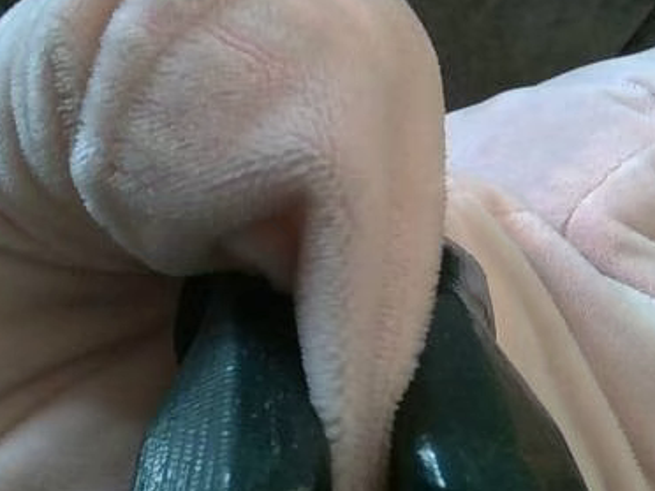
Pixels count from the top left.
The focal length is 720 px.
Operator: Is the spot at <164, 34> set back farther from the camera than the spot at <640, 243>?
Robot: no
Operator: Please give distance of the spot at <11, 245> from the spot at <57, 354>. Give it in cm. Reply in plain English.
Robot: About 1.9 cm, straight-line.
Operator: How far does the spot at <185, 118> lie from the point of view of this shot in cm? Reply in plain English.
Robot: It's 6.3 cm away.
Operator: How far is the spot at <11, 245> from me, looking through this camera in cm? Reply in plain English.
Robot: Close to 9.4 cm.
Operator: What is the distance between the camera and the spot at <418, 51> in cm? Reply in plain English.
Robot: It's roughly 6.9 cm from the lens.
